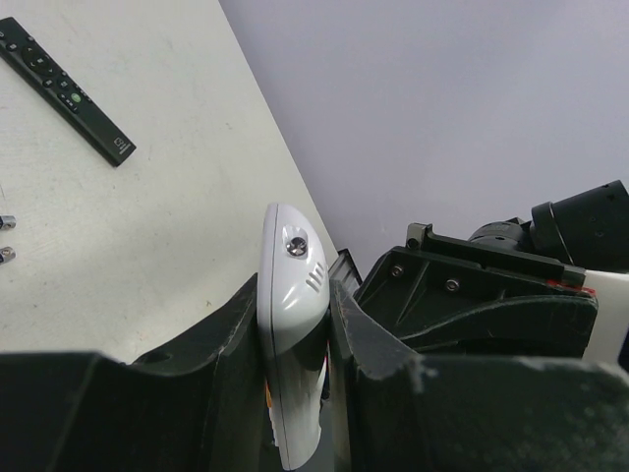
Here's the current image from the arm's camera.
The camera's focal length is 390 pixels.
[request] How much distance separates the camera from the surface at (81, 57)?
[reply] Looks like 41.3 cm.
[request] How far away from the viewer does the surface at (298, 142) sit?
[reply] About 82.9 cm.
[request] How long would a straight line from the surface at (476, 78) to the surface at (494, 231) be?
[reply] Roughly 52.8 cm in a straight line.
[request] Is it the surface at (476, 78) or the surface at (309, 257) that's farther from the camera?
[reply] Looks like the surface at (476, 78).
[request] Work out how far the surface at (494, 231) is from the camera's viewpoint.
[reply] Close to 26.7 cm.
